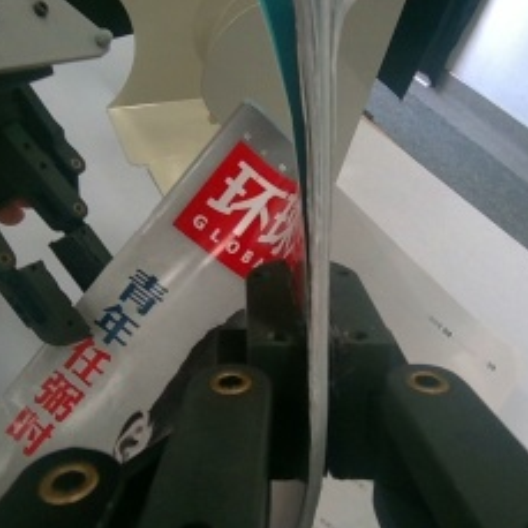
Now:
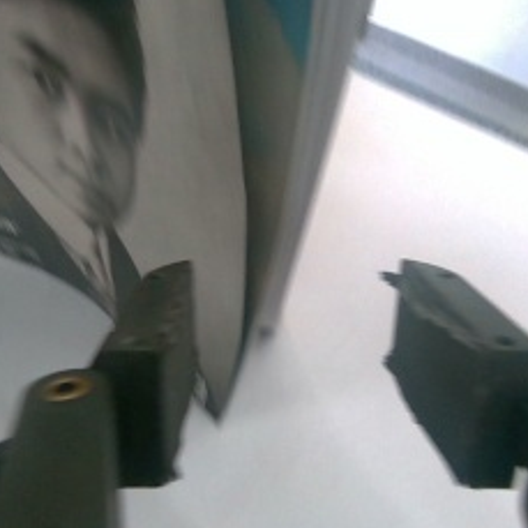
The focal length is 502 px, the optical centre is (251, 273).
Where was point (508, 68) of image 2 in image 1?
out of view
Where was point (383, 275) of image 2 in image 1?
hidden
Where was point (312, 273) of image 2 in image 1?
hidden
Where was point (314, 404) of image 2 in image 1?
out of view
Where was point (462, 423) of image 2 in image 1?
on the gripper
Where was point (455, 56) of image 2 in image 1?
out of view
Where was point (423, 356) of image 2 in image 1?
on the gripper
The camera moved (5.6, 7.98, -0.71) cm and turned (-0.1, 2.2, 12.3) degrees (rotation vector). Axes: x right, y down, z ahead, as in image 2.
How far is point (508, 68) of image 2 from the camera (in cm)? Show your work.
Same point in image 1: out of view, so can't triangulate
Depth ≈ 158.4 cm
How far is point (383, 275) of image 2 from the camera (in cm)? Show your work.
Same point in image 1: hidden, so can't triangulate
Depth ≈ 30.9 cm
